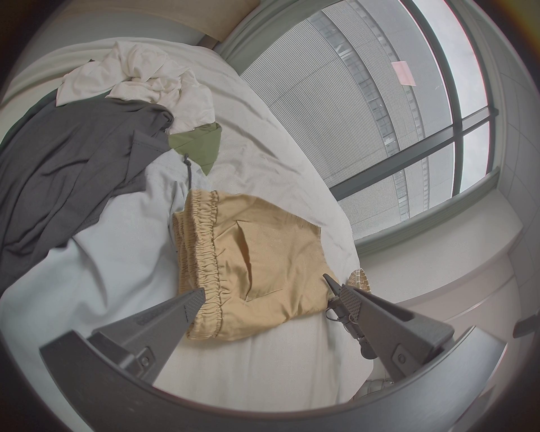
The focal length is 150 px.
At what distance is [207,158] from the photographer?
0.789 feet

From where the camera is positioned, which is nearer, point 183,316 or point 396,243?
point 183,316

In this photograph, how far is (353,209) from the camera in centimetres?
150.6

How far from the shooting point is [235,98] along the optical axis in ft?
1.55

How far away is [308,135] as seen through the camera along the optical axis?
111.0 centimetres

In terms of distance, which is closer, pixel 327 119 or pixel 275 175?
pixel 275 175

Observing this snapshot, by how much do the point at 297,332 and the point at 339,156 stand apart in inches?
53.68

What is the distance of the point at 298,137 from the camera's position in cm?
112.9

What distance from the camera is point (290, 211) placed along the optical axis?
0.44 m

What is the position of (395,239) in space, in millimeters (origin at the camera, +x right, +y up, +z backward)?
(1619, -294, -1503)

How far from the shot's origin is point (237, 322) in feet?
0.43

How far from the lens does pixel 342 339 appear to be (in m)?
0.38

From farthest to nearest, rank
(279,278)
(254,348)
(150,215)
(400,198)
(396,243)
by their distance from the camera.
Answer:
(396,243) > (400,198) > (279,278) > (254,348) > (150,215)

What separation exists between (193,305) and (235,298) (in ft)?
0.30

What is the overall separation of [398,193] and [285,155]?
147.0 centimetres

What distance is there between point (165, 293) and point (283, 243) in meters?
0.24

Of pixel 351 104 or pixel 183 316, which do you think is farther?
pixel 351 104

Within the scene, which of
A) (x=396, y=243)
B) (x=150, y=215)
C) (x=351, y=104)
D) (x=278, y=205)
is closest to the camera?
(x=150, y=215)

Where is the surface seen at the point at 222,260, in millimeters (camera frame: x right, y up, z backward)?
(-52, -49, -154)

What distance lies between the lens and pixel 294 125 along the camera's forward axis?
1065 mm

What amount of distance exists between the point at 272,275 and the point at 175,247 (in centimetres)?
15.3

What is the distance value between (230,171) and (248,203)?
0.12m

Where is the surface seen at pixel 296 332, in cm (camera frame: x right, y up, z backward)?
(5.5, -24.6, -25.5)
